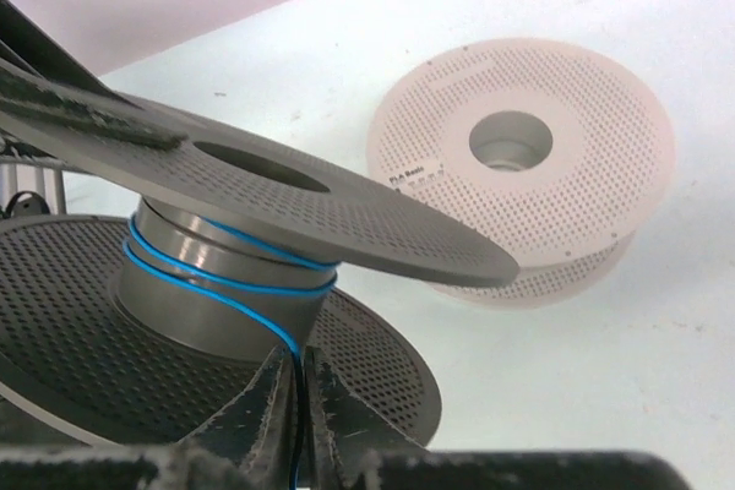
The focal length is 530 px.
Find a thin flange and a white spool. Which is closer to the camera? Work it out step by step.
Thin flange: at (99, 376), depth: about 15.0 cm
White spool: at (522, 140), depth: about 37.9 cm
Compare the depths: 15.0 < 37.9
Answer: thin flange
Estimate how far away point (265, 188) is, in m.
0.151
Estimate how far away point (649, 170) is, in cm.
32.9
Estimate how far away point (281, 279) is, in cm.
17.7
